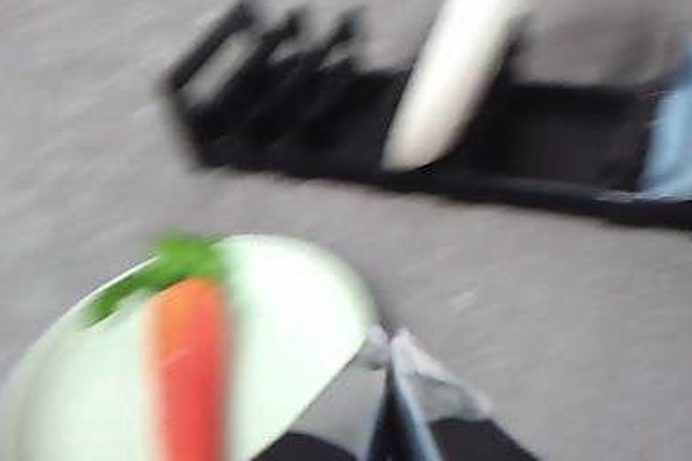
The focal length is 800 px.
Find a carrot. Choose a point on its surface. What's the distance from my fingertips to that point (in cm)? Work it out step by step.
Where the fingertips would meet: pixel (391, 356), depth ≈ 13.4 cm
Carrot: pixel (185, 345), depth ≈ 42.9 cm
Ahead = object depth - fingertip depth = 42.9 - 13.4 = 29.5 cm
Right of the fingertips ≈ -11.0 cm
Down from the fingertips ≈ 5.1 cm
Total distance = √(ahead² + right² + down²) = √(29.5² + (-11.0)² + 5.1²) = 31.9 cm
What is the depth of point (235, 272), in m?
0.50
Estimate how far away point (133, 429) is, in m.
0.44
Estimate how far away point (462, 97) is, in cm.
44.7
